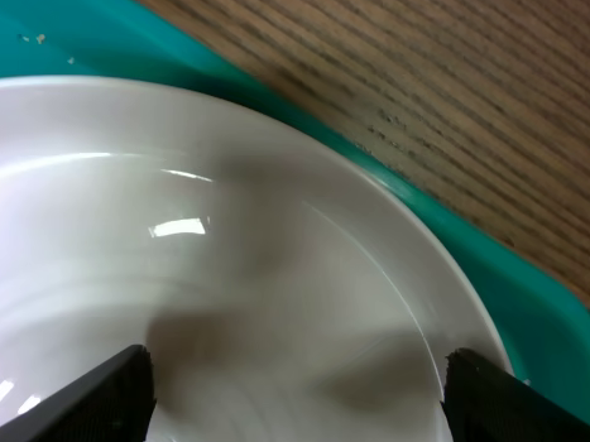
Is point column 435, row 241 less than 4.2 cm away from where the picture was taken?
No.
How far does point column 435, row 241 sit from point column 235, row 336 in cm? A rough figure will do.
approx 5 cm
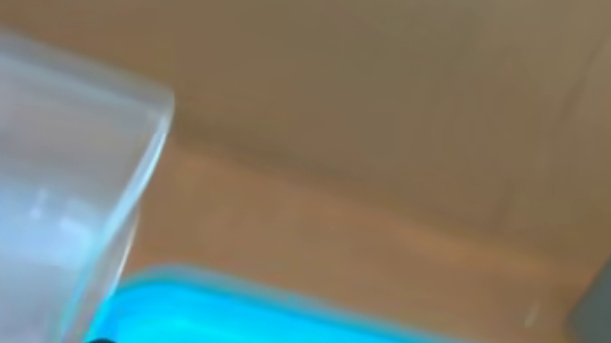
Is point column 391, row 6 less than 100 cm away from where the picture was taken?
Yes.
How far does point column 344, row 294 sit from point column 451, row 50 in cm? A rough figure will do.
approx 29 cm
